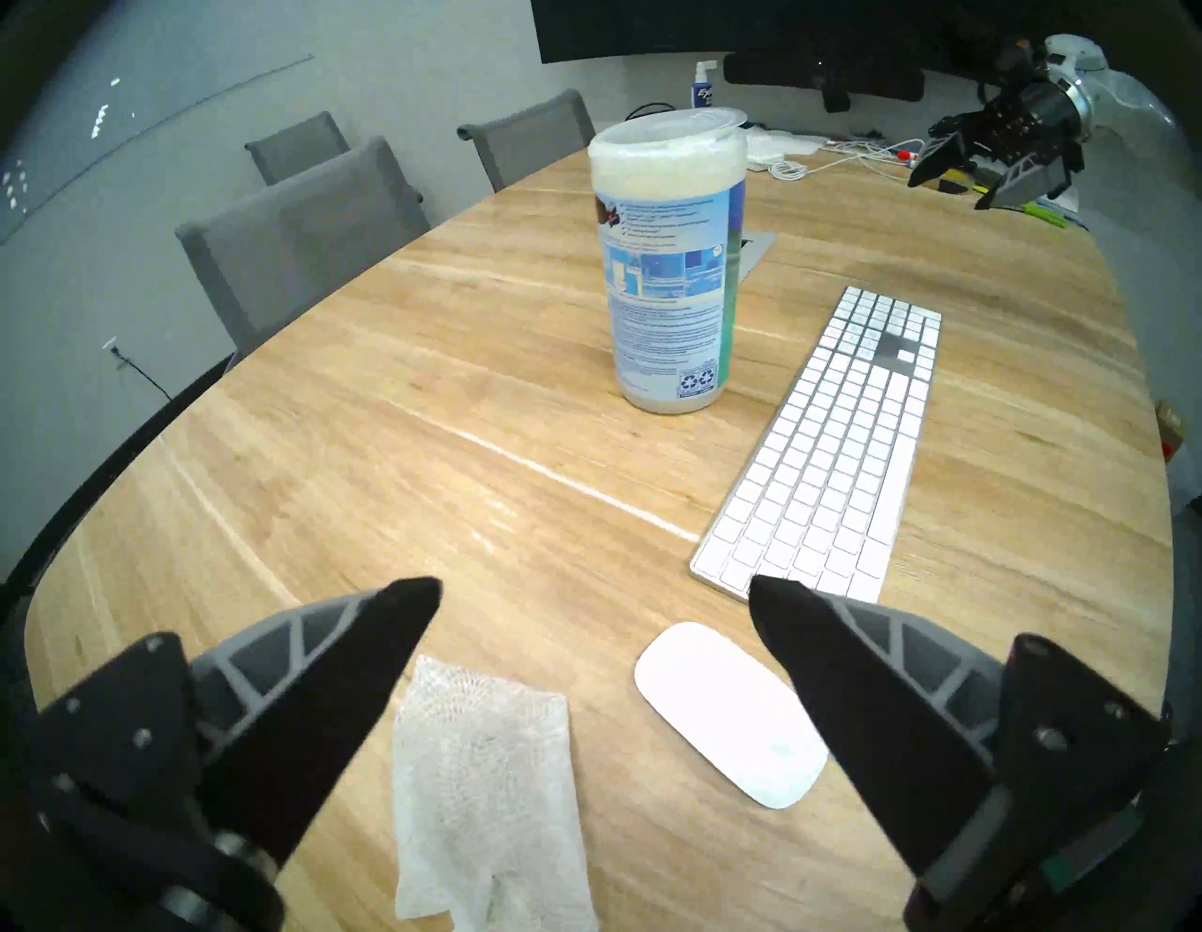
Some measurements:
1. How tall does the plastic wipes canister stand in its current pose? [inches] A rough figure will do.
approximately 9 inches
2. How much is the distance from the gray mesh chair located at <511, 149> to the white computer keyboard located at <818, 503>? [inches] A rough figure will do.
approximately 42 inches
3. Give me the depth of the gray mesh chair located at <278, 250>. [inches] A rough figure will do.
approximately 30 inches
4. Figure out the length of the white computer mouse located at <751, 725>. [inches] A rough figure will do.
approximately 4 inches
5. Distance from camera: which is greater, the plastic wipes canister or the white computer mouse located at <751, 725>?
the plastic wipes canister
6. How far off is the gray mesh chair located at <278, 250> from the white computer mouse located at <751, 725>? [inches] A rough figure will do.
approximately 40 inches
